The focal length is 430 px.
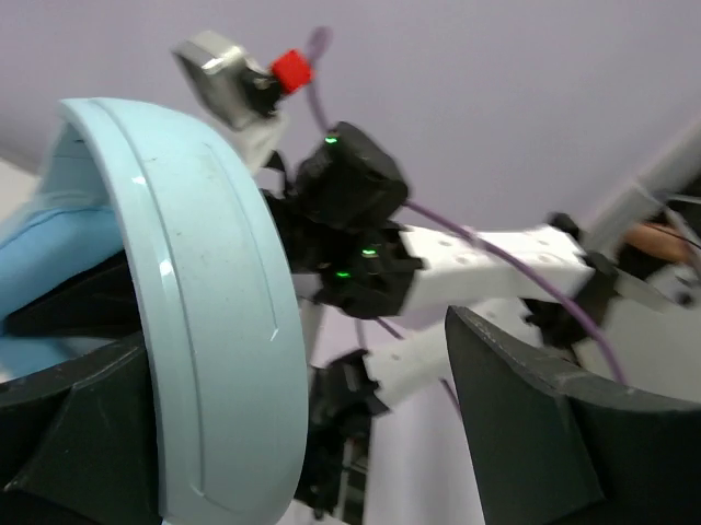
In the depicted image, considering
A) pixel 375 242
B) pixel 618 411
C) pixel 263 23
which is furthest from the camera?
pixel 263 23

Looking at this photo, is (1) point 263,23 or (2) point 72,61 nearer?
(1) point 263,23

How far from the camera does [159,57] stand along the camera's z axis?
634 millimetres

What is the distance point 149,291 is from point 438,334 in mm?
442

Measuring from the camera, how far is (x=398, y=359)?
50.7cm

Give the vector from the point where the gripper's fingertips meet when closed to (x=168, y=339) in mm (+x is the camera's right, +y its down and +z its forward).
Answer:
(-35, 0, -50)

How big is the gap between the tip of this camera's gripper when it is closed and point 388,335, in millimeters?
692

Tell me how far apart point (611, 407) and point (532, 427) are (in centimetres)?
2.4

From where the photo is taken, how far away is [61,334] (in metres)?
0.208

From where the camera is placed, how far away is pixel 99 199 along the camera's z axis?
0.200m

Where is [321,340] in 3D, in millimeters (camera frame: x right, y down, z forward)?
(-35, 126, 732)

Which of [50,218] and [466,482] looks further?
[466,482]

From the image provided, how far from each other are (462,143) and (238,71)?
0.510 meters

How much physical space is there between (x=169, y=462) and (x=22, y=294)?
13.7 cm

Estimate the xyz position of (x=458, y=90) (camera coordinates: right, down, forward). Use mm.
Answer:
(169, -257, 624)

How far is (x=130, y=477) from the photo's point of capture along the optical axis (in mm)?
96

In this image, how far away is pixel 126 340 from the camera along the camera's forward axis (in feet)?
0.358

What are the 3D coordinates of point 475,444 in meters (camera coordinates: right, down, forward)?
(0.037, 0.050, 0.119)

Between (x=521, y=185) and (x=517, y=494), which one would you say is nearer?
(x=517, y=494)

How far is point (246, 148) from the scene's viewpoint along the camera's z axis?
0.248 meters

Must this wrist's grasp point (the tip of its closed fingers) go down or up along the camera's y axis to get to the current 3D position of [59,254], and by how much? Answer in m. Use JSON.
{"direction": "up", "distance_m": 0.022}

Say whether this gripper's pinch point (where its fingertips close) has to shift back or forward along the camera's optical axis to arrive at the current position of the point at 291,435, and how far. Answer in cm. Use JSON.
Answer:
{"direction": "back", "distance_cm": 3.1}

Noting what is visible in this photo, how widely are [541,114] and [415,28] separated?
0.225m

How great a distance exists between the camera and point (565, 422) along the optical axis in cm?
7.0

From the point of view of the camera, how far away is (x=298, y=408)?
0.387 feet

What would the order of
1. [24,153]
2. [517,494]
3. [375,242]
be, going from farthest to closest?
[24,153] > [375,242] > [517,494]

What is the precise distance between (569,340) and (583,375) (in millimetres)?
418
